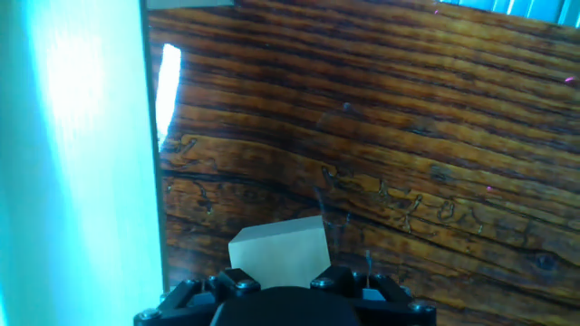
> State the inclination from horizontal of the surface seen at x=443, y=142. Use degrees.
0 deg
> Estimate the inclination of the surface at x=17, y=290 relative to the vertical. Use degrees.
50 deg
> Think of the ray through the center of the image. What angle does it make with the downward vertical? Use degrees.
11 deg
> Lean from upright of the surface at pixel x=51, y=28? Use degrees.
89 deg
